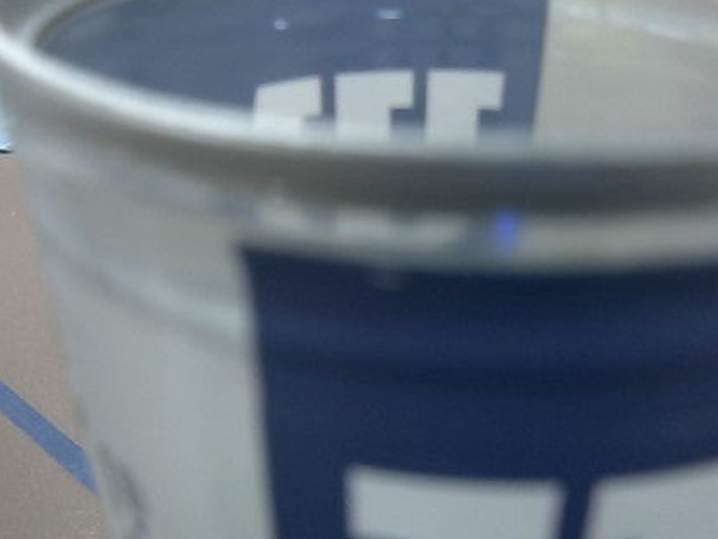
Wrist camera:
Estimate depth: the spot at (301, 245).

87 mm

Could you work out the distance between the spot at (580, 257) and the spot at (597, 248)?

3 mm

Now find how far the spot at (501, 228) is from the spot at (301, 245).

22 mm

